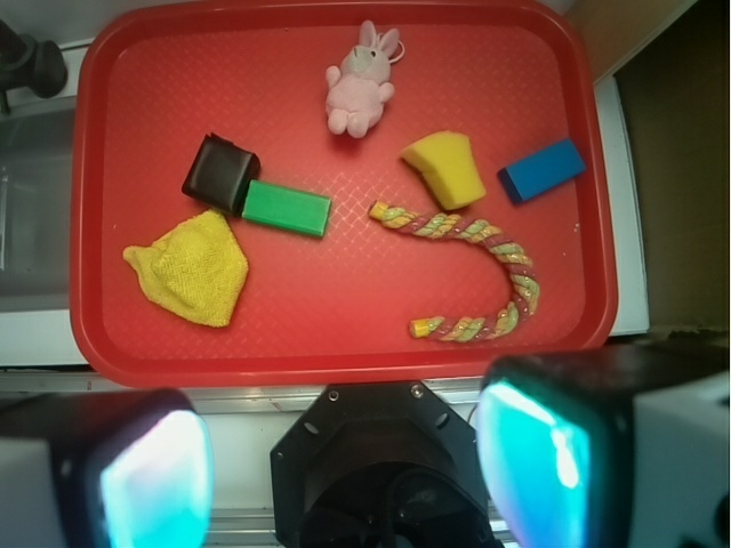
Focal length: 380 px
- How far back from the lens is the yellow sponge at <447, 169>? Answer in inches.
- 10.2 inches.
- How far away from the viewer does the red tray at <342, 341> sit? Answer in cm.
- 27.7 centimeters.
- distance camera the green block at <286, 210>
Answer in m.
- 0.269 meters.
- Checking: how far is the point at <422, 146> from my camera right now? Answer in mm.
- 262 millimeters.
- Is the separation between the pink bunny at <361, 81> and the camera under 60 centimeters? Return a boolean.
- True
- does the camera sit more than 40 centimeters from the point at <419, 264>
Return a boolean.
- False
